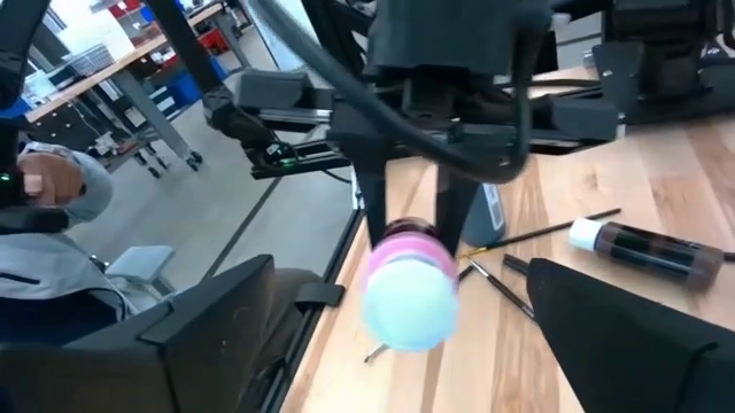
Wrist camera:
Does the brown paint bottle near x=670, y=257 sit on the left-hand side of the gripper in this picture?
No
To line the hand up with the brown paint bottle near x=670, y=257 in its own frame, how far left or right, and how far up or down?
It's 216 millimeters right and 77 millimeters down in the gripper's frame.
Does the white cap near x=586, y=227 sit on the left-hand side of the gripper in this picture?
No
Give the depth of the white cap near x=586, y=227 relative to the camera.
That's 327 millimeters.
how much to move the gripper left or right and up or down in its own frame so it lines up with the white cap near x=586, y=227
To center the white cap near x=586, y=227 on the tool axis, the gripper moves 182 millimeters right and 76 millimeters down.
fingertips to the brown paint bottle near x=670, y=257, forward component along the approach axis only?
Looks like 151 millimeters.
